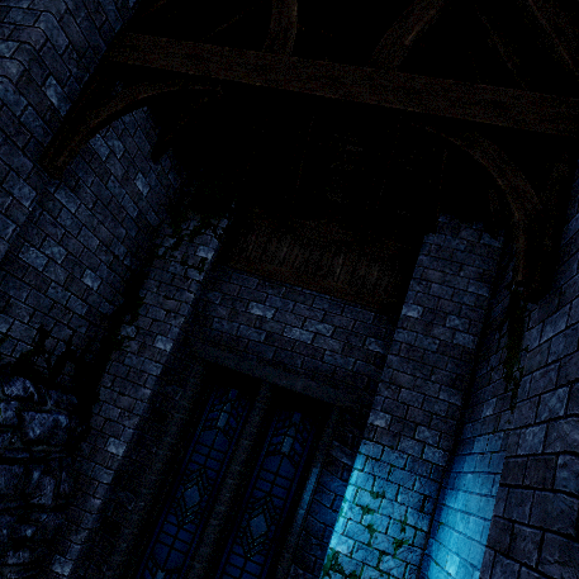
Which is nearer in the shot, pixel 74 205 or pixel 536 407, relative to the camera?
pixel 536 407

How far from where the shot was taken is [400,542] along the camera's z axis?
427 cm

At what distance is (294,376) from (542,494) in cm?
358

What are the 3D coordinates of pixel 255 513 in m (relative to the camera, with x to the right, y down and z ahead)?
(-0.46, 3.01, 5.10)

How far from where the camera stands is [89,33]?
414 cm

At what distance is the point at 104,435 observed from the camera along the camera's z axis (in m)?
5.10

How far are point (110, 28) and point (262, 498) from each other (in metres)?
5.69

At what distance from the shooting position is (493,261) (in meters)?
5.57

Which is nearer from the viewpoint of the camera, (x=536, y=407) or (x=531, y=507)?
(x=531, y=507)

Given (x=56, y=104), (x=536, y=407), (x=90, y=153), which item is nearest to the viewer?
(x=536, y=407)

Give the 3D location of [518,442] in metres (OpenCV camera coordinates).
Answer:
(1.41, 0.96, 2.46)

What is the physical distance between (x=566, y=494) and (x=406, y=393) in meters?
3.16

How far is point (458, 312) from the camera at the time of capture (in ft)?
17.5

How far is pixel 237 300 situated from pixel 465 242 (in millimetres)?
3283

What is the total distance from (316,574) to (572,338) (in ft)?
13.0

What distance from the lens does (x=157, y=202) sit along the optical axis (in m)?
6.33

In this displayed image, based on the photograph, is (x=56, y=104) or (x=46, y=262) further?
(x=46, y=262)

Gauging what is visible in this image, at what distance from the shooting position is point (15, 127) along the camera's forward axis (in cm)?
360

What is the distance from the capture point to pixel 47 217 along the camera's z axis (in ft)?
14.6

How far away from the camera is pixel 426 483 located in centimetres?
450

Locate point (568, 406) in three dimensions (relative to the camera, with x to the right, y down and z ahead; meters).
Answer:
(1.42, 0.61, 2.06)

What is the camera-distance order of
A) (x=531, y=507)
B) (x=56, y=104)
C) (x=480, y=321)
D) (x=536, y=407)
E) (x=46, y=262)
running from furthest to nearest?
(x=480, y=321) > (x=46, y=262) > (x=56, y=104) > (x=536, y=407) > (x=531, y=507)

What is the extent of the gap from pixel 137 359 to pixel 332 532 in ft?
11.2
